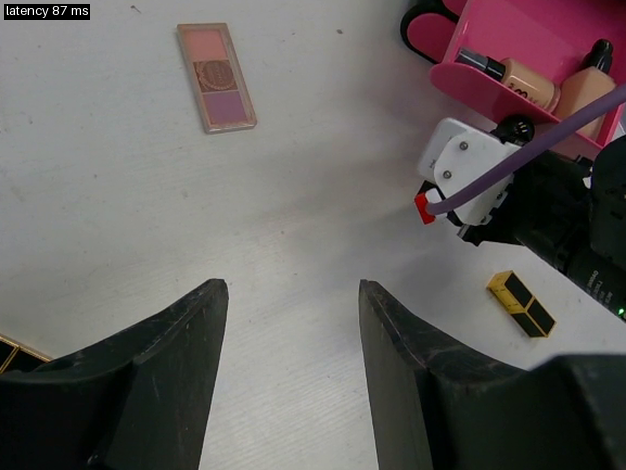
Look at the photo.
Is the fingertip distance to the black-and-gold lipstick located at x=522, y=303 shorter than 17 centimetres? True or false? false
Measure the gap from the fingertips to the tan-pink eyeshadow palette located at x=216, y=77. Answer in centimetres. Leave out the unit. 29.8
